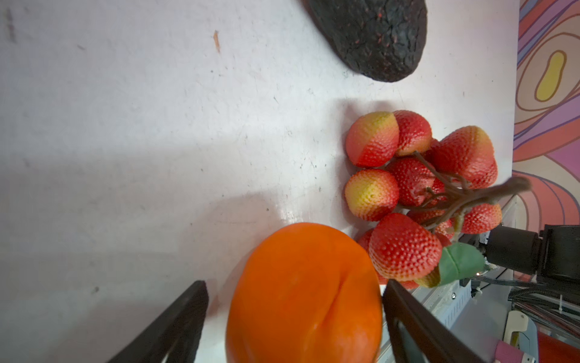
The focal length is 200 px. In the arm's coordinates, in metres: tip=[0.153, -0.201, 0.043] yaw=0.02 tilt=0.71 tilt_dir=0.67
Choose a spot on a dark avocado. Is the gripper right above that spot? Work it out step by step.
Dark avocado: at (375, 32)
Going straight down, the gripper lands at: (289, 296)
Error right in the picture: about 0.061 m
Error up in the picture: about 0.130 m
Picture right, in the arm's axes = (cos(yaw), sin(yaw)) = (cos(0.02), sin(0.02)) = (1.000, 0.020)
Picture up, in the arm's axes = (-sin(yaw), cos(yaw)) = (-0.020, 1.000)
Move = error right * picture right + error up * picture up = 0.061 * (1.000, 0.020) + 0.130 * (-0.020, 1.000) = (0.058, 0.131) m
New position = tip + move = (0.153, -0.201) + (0.058, 0.131) = (0.211, -0.070) m
Length of the move = sqrt(0.058^2 + 0.131^2) = 0.143 m
Lined up (within 0.02 m)? 0.143 >= 0.02, so no
